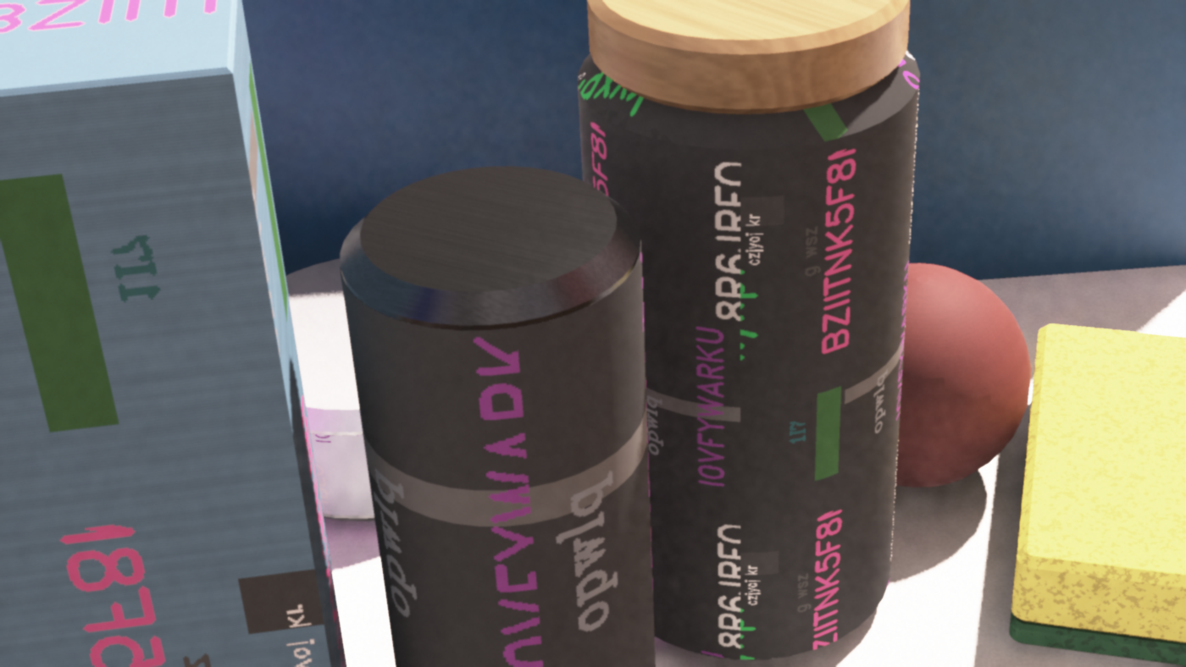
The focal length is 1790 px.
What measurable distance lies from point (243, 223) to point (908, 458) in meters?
0.21

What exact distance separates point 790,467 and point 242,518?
12.0 centimetres

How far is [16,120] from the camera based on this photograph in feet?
0.88

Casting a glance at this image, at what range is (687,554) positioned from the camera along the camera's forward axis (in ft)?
1.28

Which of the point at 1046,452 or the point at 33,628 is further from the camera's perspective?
the point at 1046,452

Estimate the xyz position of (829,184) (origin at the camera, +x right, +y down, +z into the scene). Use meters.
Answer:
(0.045, -0.028, 0.341)

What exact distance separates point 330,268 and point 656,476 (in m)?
0.15

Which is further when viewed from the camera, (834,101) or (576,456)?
(834,101)

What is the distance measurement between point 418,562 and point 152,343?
2.66 inches

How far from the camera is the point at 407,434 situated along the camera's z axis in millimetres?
311

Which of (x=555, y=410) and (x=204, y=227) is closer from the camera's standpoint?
(x=204, y=227)

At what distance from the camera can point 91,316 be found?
0.29 meters

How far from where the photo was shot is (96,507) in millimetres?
306

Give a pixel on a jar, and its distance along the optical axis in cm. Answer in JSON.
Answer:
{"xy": [763, 300], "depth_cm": 35.2}

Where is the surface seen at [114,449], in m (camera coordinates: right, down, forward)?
(-0.080, 0.019, 0.300)

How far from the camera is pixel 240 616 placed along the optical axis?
0.32 m

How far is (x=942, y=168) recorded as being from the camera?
0.53 metres

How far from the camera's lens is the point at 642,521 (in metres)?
0.34
